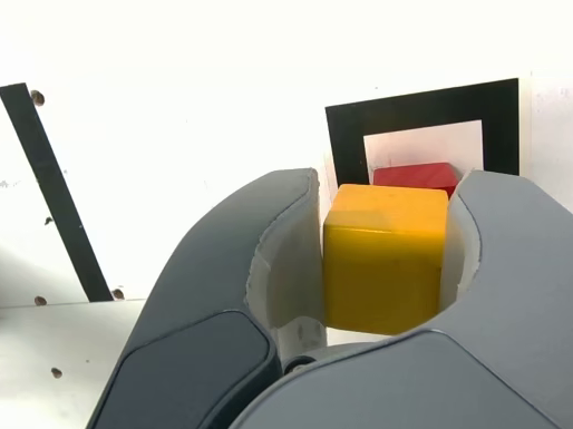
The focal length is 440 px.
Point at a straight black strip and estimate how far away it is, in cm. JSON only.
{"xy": [16, 99], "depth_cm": 25.6}
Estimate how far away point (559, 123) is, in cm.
21.8
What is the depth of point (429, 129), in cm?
22.8
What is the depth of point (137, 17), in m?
0.228
